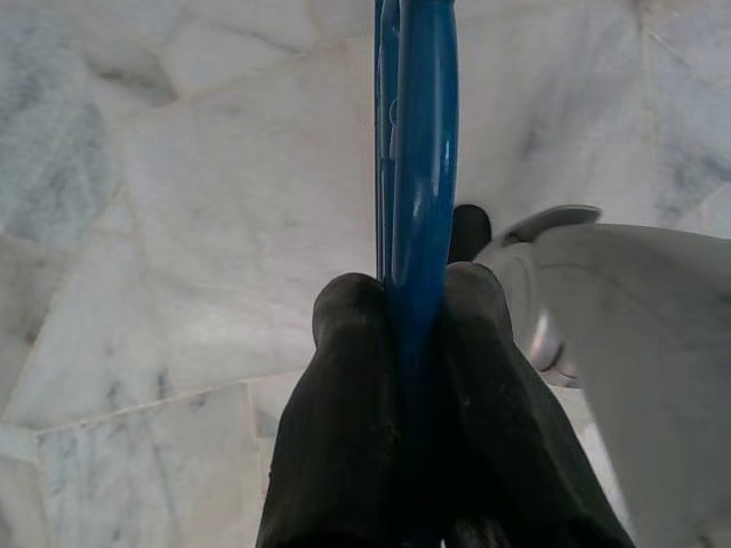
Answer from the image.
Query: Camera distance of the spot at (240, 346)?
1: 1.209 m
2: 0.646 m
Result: 2: 0.646 m
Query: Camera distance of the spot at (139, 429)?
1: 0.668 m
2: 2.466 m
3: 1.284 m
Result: 1: 0.668 m
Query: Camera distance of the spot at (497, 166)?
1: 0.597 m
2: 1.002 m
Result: 1: 0.597 m
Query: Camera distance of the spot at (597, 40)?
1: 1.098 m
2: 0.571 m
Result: 2: 0.571 m
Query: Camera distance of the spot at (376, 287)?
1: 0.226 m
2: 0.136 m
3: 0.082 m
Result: 3: 0.082 m
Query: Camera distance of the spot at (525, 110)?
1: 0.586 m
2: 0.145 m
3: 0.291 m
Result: 1: 0.586 m
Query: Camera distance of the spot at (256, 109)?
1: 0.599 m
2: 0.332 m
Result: 1: 0.599 m
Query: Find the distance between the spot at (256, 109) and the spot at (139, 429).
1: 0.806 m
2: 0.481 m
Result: 2: 0.481 m
